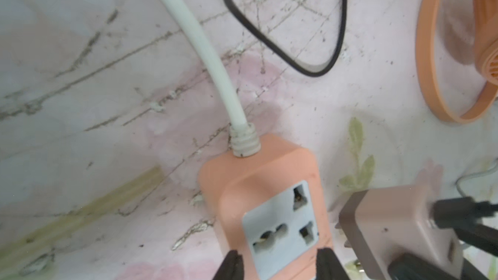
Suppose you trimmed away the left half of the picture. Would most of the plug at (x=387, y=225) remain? yes
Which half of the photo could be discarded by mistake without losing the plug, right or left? left
